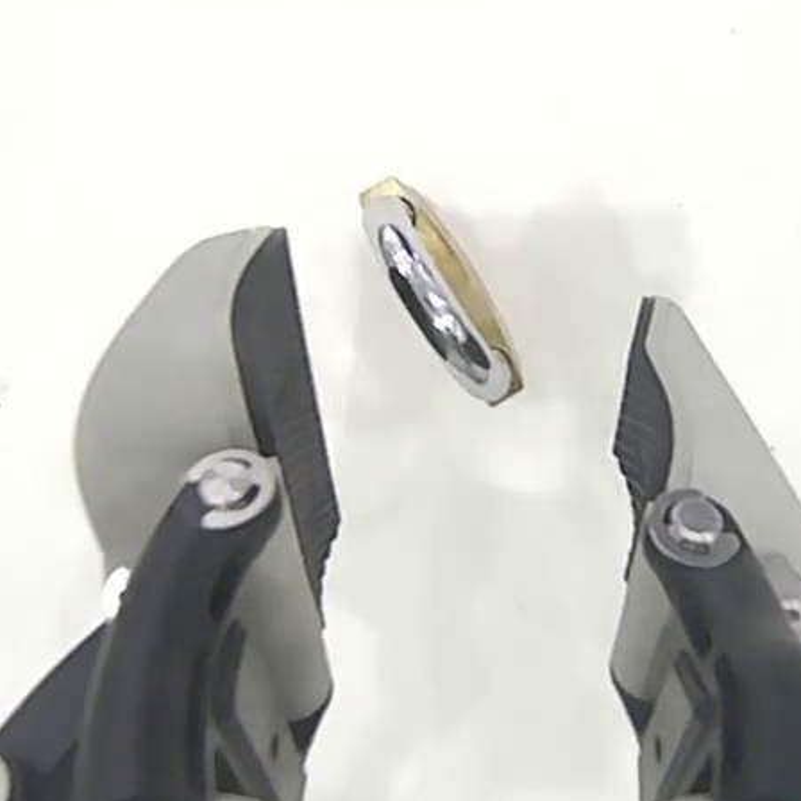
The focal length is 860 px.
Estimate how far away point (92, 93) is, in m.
0.180
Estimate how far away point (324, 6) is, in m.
0.177
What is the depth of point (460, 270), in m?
0.169
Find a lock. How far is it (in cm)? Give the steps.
Location: (437, 283)
Opposite edges: (374, 186), (510, 396)
Apparent size = √((510 − 374)² + (396 − 186)²) = 250 px
Physical size ≈ 4.6 cm
Distance from the camera = focal length × physical size / apparent size = 860 × 4.6 / 250 = 15.8 cm
